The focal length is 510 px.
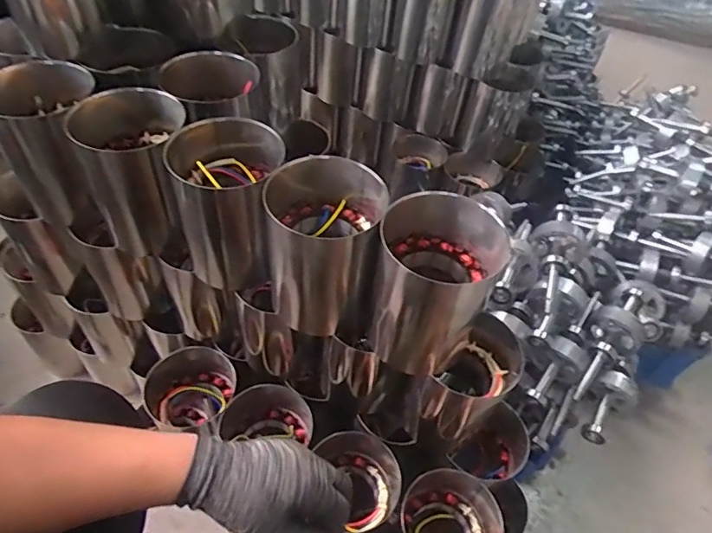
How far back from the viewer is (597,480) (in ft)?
3.168

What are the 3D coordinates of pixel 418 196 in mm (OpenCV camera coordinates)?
(62, -69, 508)

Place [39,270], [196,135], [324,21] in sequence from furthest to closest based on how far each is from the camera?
[324,21], [39,270], [196,135]

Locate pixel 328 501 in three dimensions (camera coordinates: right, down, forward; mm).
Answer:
(-24, 206, 447)

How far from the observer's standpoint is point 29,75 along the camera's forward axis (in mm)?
637

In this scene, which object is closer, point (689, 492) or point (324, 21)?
point (689, 492)

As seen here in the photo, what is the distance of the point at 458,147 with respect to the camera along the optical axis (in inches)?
42.71

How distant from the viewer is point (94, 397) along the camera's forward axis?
52.3cm

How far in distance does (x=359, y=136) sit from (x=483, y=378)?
77.9 centimetres

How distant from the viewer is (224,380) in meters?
0.770

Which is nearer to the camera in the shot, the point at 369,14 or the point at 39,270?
the point at 39,270

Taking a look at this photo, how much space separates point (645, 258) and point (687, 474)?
0.411 meters

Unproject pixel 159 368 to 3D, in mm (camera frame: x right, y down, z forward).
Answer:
(-281, 146, 732)

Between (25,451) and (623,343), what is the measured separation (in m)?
0.725

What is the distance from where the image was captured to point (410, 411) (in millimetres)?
672

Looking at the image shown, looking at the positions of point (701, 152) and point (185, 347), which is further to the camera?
point (701, 152)

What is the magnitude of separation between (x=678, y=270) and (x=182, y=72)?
2.848ft

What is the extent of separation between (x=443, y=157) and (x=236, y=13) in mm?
522

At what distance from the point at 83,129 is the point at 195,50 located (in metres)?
0.172

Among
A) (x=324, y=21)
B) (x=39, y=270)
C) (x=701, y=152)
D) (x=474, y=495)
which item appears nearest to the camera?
(x=474, y=495)

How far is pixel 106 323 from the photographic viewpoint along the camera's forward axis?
918mm

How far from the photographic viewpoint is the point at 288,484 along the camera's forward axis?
1.425 ft

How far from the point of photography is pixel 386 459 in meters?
0.723
